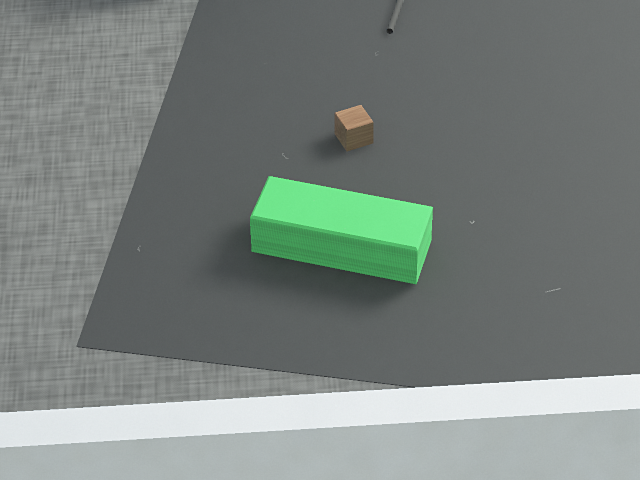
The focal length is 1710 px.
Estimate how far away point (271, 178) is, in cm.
112.9
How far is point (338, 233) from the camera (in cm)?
109.3
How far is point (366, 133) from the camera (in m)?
1.193
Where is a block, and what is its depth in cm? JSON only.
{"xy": [341, 229], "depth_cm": 109.4}
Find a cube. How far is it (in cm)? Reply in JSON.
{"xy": [353, 128], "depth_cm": 118.4}
